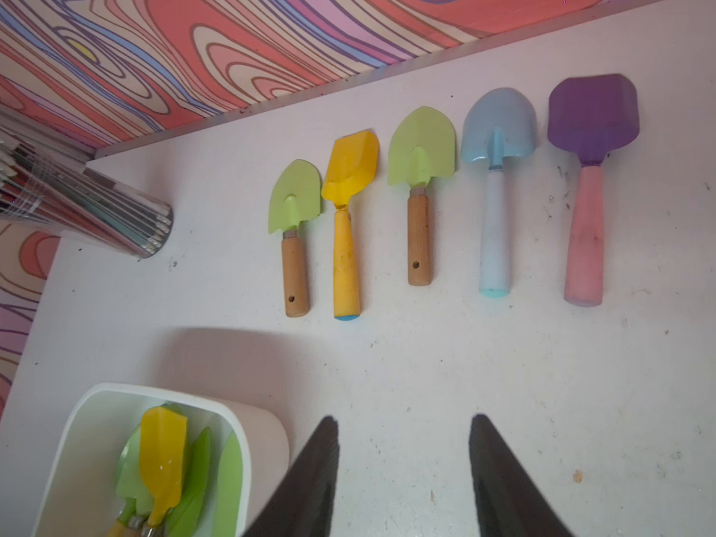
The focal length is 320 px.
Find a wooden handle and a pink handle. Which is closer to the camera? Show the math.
Wooden handle: at (418, 203), depth ~ 30.5 cm
Pink handle: at (585, 238), depth ~ 24.2 cm
Depths: 24.2 < 30.5
Closer: pink handle
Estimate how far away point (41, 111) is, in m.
0.544
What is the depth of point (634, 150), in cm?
27.3
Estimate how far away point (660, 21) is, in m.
0.296
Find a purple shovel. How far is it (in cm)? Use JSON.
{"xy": [595, 126], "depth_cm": 26.3}
